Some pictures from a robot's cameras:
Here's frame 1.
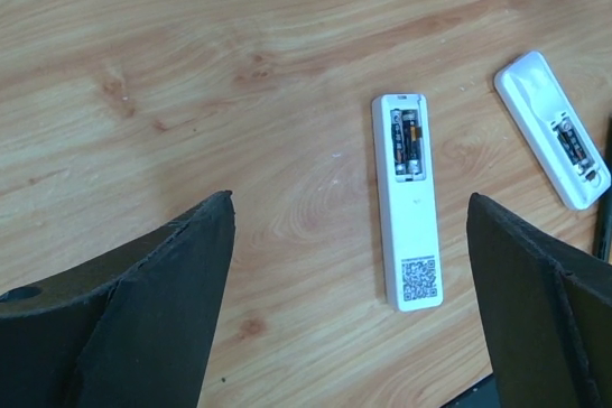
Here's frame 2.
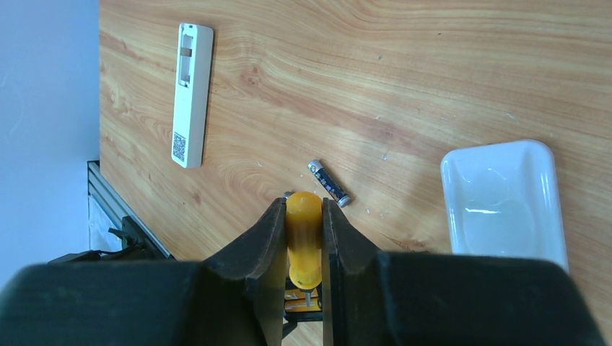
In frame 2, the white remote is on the left.
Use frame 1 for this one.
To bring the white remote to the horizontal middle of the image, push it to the left.
